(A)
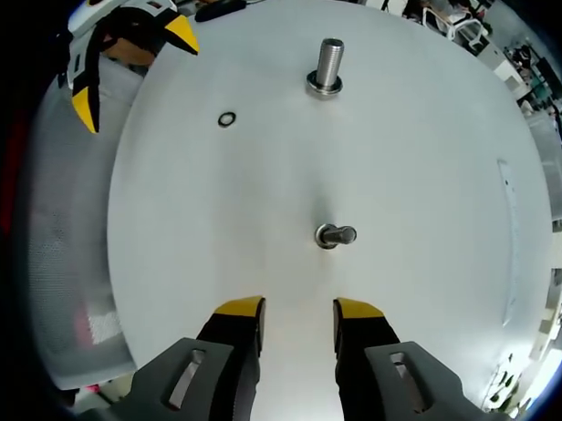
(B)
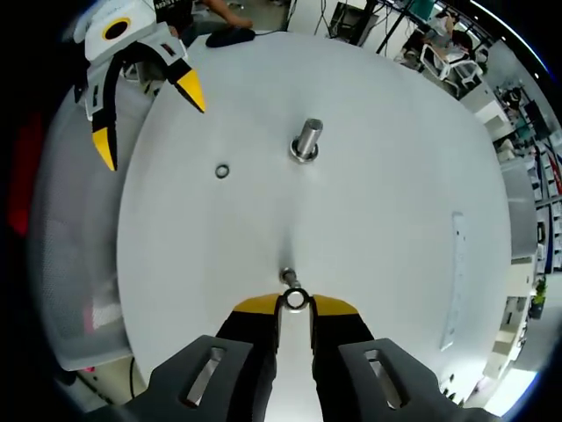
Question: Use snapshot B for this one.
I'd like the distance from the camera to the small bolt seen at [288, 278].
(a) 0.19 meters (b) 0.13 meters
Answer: a

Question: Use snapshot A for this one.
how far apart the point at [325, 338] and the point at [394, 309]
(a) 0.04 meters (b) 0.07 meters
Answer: b

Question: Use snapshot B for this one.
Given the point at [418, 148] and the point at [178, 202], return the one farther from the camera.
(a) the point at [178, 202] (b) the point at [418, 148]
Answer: b

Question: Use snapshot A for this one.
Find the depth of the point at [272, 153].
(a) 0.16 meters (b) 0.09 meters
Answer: a

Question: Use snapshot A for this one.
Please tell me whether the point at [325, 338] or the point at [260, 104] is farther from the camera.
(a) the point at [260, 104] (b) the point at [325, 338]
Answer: a

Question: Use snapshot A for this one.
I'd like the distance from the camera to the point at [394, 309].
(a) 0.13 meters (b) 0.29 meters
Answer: a

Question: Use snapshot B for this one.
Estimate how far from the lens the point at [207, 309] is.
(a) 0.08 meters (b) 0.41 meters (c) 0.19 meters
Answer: c

